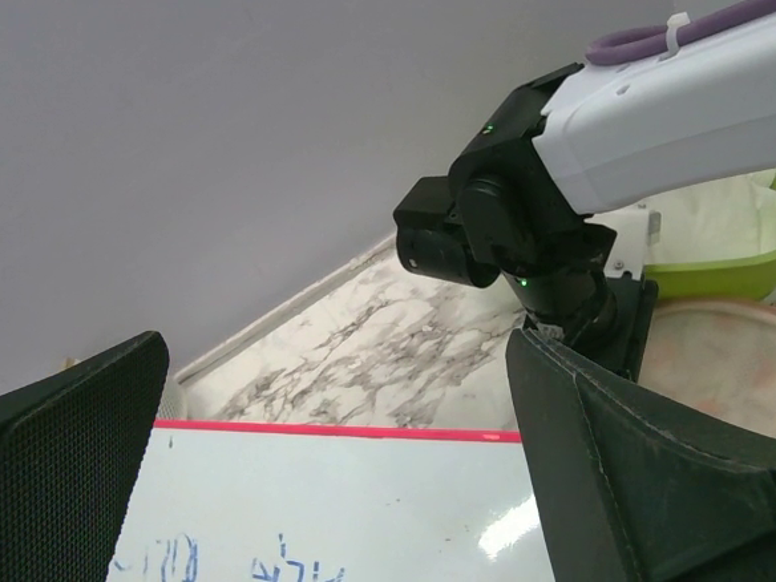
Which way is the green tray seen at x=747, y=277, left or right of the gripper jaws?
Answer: Right
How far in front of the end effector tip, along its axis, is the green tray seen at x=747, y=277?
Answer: Roughly 19.5 centimetres
